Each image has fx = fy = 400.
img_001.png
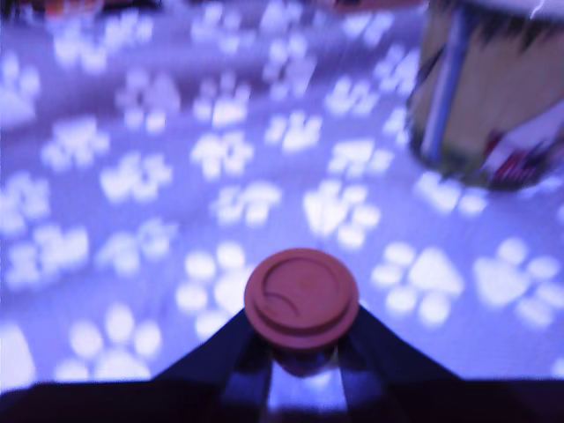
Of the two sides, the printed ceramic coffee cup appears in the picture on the right.
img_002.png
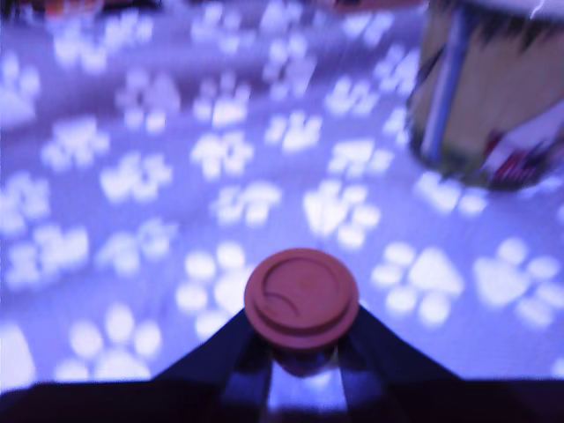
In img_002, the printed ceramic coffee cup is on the right.
